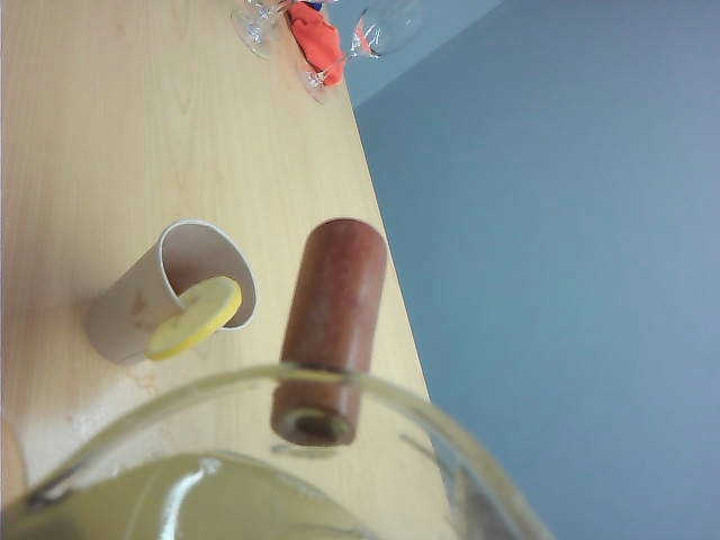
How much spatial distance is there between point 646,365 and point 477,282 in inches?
23.55

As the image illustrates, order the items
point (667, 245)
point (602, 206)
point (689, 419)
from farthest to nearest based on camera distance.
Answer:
point (602, 206), point (667, 245), point (689, 419)

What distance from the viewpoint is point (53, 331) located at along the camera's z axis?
12.58 inches

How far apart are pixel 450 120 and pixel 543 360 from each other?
113.1 centimetres

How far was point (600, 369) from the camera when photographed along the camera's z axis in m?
1.50

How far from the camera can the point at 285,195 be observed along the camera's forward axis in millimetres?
619

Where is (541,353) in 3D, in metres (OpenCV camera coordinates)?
(0.550, 0.268, 1.610)

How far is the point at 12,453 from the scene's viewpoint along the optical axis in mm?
272

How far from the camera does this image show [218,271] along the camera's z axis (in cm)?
35.6

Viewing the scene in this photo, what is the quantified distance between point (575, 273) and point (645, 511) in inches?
27.11

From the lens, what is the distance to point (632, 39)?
181.9 cm

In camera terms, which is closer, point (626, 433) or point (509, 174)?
point (626, 433)

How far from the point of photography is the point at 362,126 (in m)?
2.59

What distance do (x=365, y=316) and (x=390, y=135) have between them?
95.68 inches

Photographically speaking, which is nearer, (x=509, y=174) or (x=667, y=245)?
(x=667, y=245)

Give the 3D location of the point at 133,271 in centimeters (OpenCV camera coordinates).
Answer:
(-14.2, 0.2, 31.3)

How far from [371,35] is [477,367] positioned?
122.8 centimetres

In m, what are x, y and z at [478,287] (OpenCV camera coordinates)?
(0.402, 0.068, 1.832)

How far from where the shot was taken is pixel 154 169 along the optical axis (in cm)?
45.6

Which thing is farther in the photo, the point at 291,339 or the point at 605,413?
the point at 605,413

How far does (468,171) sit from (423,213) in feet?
0.80

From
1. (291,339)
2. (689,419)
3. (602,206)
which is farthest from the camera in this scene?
(602,206)

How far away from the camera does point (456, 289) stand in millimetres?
1889
